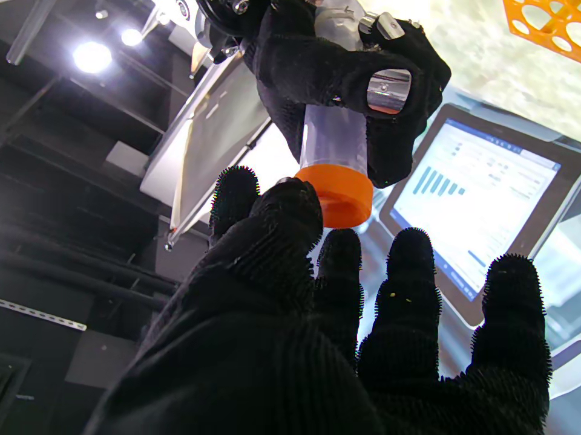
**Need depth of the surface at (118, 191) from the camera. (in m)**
3.48m

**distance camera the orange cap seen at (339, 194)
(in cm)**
14cm

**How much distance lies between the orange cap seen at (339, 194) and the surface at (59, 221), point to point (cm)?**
407cm

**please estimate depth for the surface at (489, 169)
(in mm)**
709mm

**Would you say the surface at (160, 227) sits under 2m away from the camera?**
no

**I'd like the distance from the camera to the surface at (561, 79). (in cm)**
38cm

